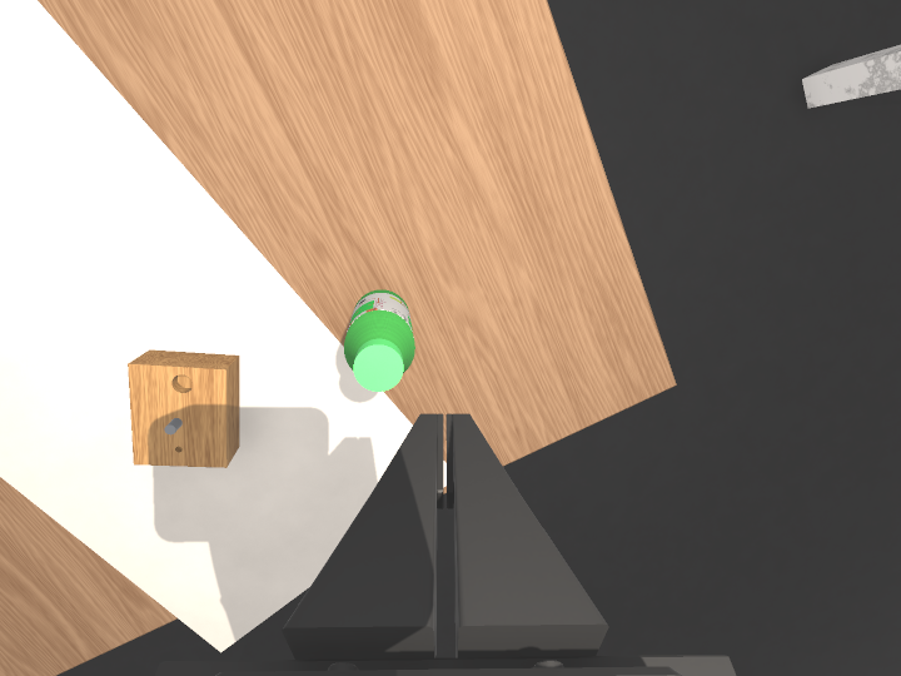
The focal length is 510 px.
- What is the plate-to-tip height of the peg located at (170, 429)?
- approx. 1.3cm
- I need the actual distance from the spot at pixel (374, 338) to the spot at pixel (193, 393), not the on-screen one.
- approx. 17.6cm
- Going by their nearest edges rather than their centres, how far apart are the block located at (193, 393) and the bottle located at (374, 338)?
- approx. 9.9cm
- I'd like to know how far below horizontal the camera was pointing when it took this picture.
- approx. 73°
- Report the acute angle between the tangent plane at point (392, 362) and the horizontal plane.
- approx. 0°
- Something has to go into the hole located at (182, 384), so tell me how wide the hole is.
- approx. 1.5cm
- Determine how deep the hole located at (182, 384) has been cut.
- approx. 1.1cm
